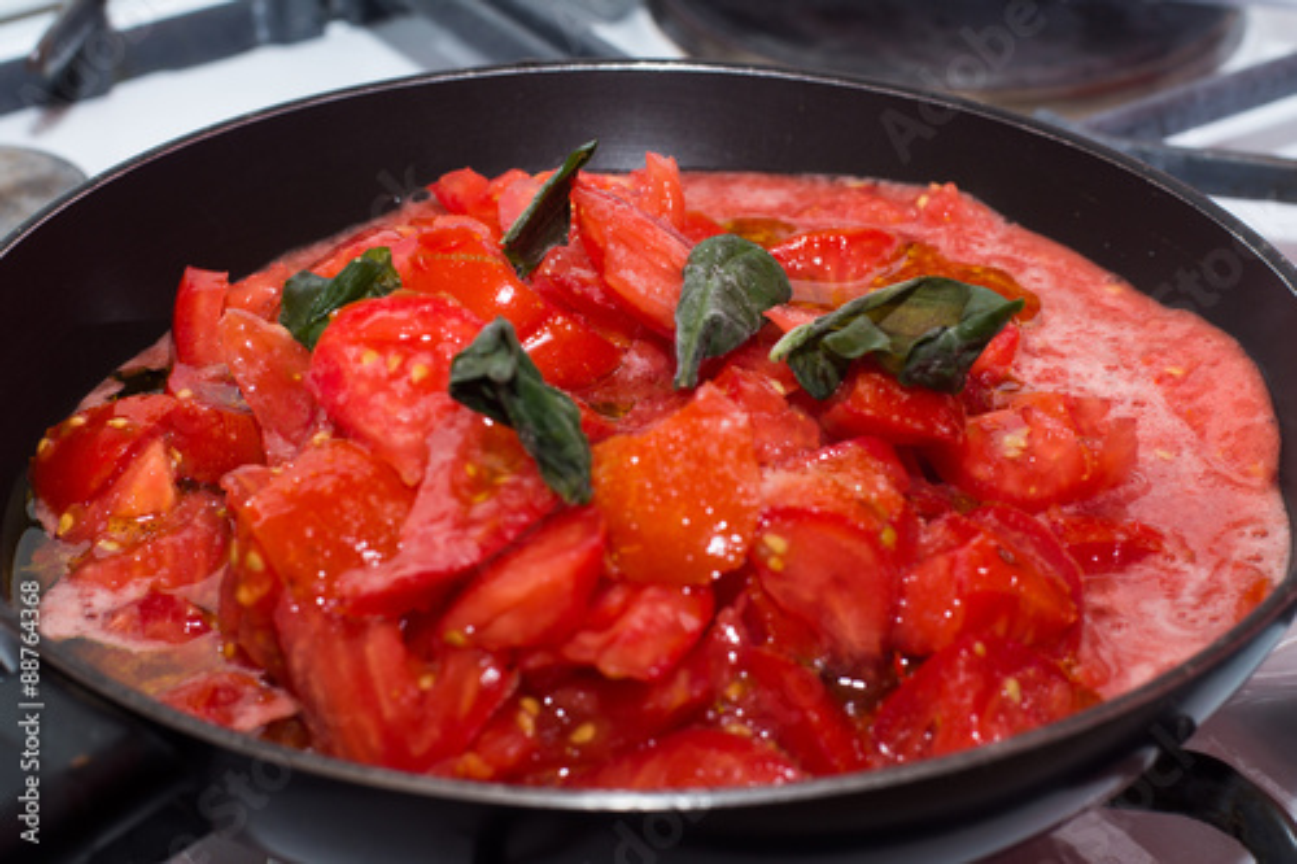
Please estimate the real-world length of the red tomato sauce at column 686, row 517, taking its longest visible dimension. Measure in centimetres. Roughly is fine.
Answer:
24 centimeters
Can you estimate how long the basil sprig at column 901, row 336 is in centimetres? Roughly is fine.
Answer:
5 centimeters
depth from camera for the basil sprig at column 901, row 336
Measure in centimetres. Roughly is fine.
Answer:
40 centimeters
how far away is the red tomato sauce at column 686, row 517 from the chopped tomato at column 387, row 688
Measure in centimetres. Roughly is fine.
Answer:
6 centimeters
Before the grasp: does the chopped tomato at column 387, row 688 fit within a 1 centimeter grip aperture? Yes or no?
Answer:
No
